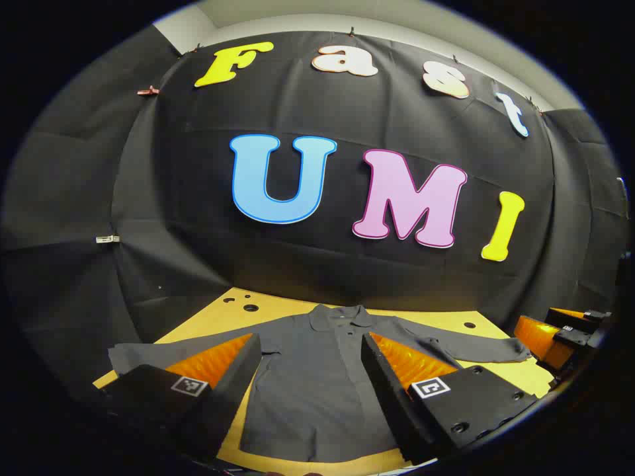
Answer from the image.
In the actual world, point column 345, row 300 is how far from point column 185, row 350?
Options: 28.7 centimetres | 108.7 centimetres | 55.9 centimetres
55.9 centimetres

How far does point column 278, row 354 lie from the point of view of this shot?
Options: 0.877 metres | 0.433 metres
0.433 metres

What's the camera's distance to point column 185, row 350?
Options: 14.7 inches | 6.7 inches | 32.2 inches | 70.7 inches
14.7 inches

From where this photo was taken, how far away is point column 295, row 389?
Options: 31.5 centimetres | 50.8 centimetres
31.5 centimetres

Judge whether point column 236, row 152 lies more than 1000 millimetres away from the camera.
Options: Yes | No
No

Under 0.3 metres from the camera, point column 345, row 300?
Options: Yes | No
No

